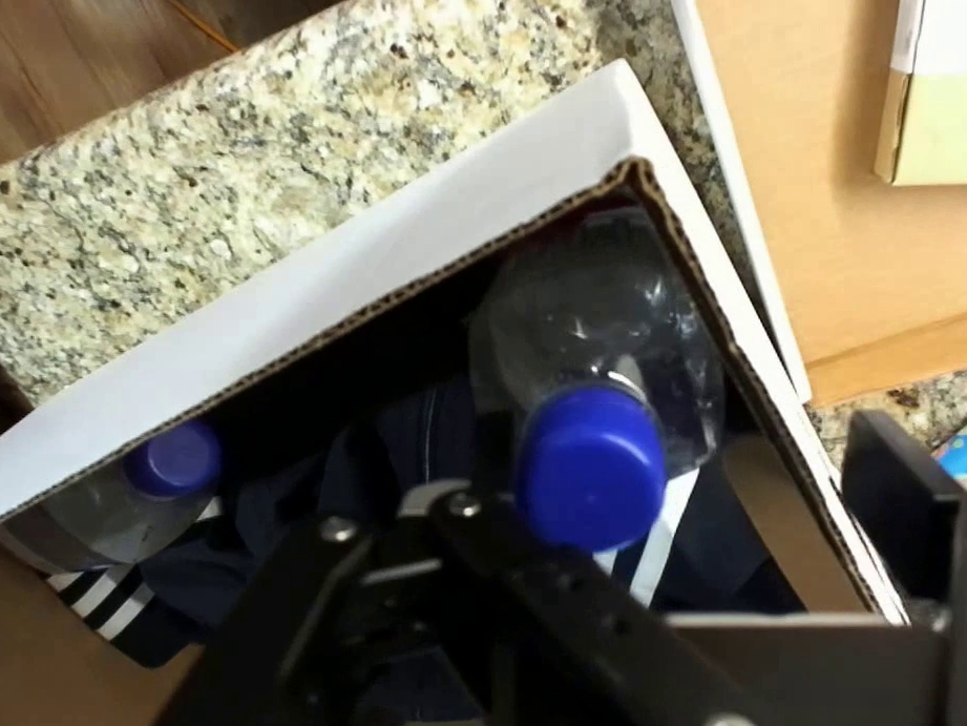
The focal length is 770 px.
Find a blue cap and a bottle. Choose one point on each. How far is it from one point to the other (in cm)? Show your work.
Blue cap: at (170, 465), depth: about 28.2 cm
Bottle: at (128, 507), depth: about 30.0 cm
Gap across the image: about 3.1 cm
Depth gap = 30.0 - 28.2 = 1.8 cm
Straight-line distance = sqrt(gap across the image^2 + depth gap^2) = sqrt(3.1^2 + 1.8^2) = 3.6 cm
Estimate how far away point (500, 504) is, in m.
0.122
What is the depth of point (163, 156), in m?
0.413
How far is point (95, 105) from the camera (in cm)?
125.9
